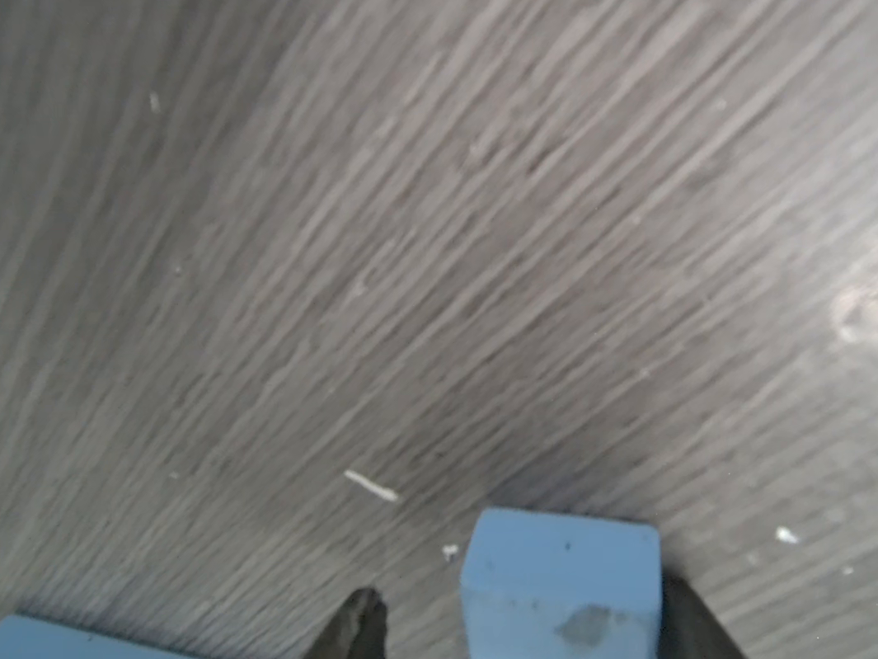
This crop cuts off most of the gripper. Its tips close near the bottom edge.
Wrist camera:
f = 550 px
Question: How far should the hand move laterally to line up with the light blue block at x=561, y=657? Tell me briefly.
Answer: 7 mm right.

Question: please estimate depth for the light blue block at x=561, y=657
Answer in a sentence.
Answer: The light blue block at x=561, y=657 sits about 82 mm away.

